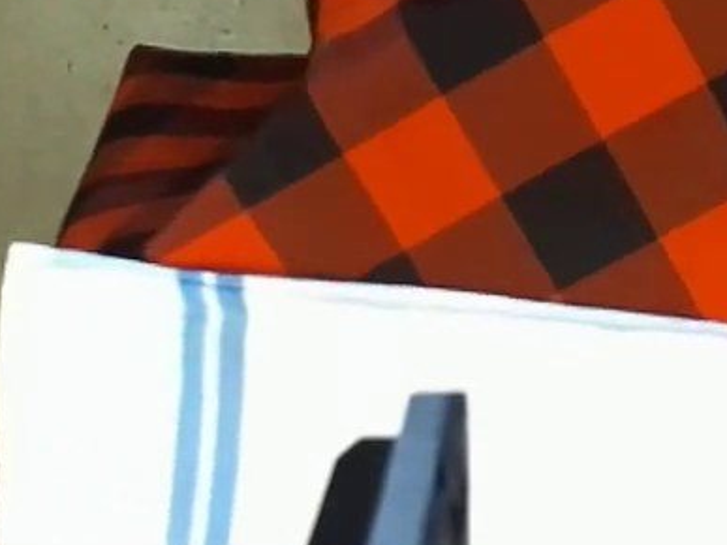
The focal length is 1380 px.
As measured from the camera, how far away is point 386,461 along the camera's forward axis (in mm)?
145

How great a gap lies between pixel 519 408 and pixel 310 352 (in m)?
0.077

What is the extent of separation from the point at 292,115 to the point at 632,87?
4.62 inches

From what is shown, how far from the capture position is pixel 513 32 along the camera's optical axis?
0.462 metres

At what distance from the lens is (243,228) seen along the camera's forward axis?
0.498 metres

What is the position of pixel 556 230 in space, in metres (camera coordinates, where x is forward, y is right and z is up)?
(0.479, 0.068, 0.015)

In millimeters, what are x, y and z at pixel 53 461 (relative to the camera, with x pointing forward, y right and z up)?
(528, -111, -69)

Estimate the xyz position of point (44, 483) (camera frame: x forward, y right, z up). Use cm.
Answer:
(53.1, -11.5, -7.8)

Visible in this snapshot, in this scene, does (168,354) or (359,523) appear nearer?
(359,523)

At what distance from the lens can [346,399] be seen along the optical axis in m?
0.503

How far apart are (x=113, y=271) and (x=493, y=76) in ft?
0.492

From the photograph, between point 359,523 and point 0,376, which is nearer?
point 359,523

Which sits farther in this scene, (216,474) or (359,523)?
(216,474)

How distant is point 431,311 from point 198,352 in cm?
8.5

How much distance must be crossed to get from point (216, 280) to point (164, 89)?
0.251 metres

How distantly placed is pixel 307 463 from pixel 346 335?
0.053 metres

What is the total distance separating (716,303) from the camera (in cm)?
47.6

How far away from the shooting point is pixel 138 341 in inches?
20.03

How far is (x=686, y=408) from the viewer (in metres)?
0.482

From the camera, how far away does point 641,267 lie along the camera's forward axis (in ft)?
1.566

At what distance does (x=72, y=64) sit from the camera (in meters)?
1.257
